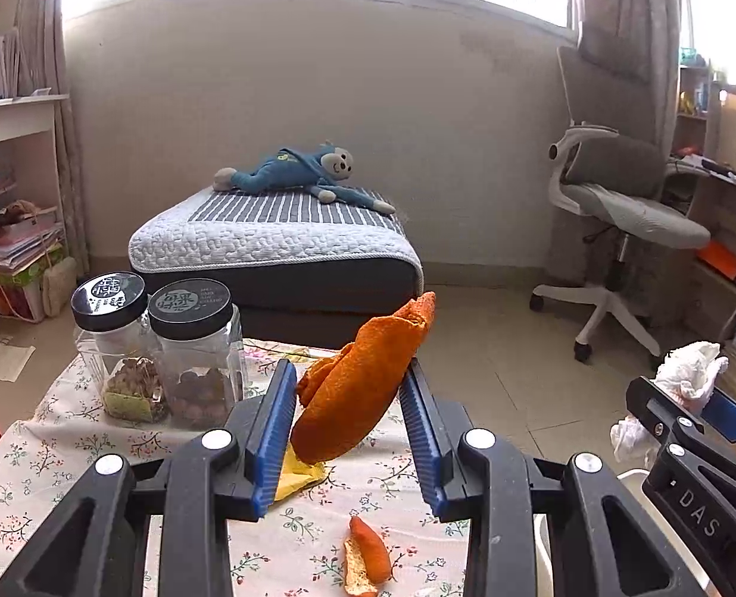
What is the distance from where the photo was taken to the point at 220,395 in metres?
0.373

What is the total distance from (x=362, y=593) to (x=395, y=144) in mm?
1187

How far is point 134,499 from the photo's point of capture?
0.059 metres

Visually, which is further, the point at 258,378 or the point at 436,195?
the point at 436,195

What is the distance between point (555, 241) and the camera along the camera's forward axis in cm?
133.2

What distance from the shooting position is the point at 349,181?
1183 millimetres

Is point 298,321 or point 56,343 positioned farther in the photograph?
point 56,343

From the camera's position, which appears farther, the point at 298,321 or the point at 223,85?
the point at 223,85

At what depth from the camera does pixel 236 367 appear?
38.3cm

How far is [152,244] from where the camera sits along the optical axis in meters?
0.603

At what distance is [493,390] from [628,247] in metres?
0.741

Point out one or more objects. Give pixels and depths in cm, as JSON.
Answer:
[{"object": "yellow snack wrapper", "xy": [298, 476], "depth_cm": 34.1}, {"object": "floral table", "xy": [57, 446], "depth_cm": 29.5}, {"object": "large orange peel", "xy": [364, 393], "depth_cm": 10.2}, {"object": "office chair", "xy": [617, 220], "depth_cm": 82.3}, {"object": "blue plush monkey", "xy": [289, 173], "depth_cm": 86.4}]

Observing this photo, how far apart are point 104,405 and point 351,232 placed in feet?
1.627

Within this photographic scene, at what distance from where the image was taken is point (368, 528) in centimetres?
29.0

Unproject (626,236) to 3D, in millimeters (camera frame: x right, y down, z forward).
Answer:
(895, -200, 1027)

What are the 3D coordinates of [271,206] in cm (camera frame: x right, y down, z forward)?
(-20.9, -20.0, 76.7)

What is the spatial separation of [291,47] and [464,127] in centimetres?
63.7

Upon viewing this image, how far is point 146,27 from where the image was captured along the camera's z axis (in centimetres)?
80.2
